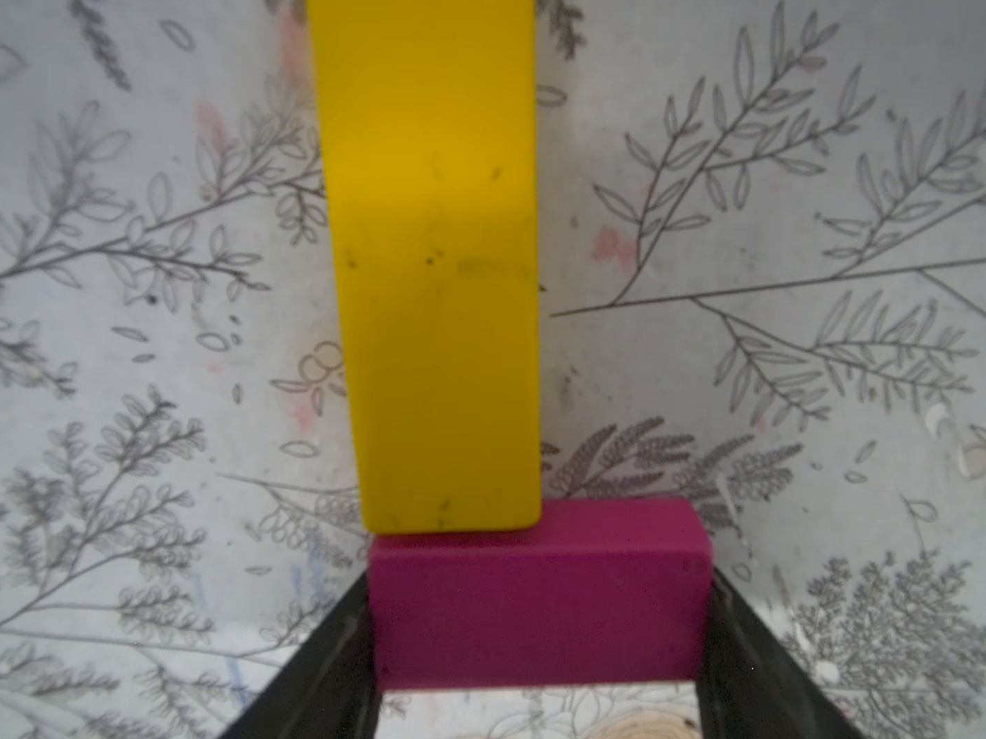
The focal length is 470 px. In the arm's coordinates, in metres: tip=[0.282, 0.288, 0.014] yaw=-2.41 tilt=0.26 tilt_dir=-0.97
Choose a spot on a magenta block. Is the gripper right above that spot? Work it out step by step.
Magenta block: pixel (572, 601)
Spot straight below the gripper: (543, 591)
Offset right in the image: about 0.004 m
Offset up in the image: about 0.007 m, ignoring height (the point only appears below the landing spot because of the viewpoint)
Image right, in the arm's axes = (cos(yaw), sin(yaw)) = (cos(-2.41), sin(-2.41)) = (-0.744, -0.668)
Image up, in the arm's axes = (-sin(yaw), cos(yaw)) = (0.668, -0.744)
Move = offset right * image right + offset up * image up = 0.004 * (-0.744, -0.668) + 0.007 * (0.668, -0.744) = (0.002, -0.008) m
New position = tip + move = (0.282, 0.288) + (0.002, -0.008) = (0.284, 0.280) m
Distance to move = sqrt(0.002^2 + (-0.008)^2) = 0.008 m
Lined up (within 0.02 m)? 0.008 < 0.02, so yes
